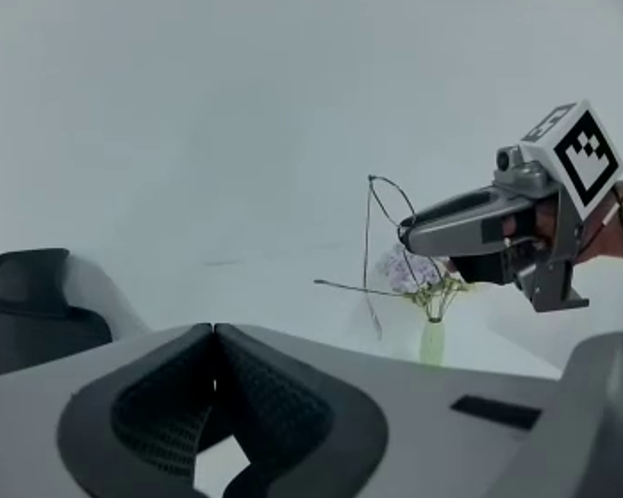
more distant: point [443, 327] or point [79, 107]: Point [443, 327].
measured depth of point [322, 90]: 57.9 cm.
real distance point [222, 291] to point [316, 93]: 52.4 cm.
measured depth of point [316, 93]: 57.8 cm.
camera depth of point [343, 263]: 66.5 cm.
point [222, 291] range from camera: 62.6 cm.
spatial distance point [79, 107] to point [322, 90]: 63.7 cm.
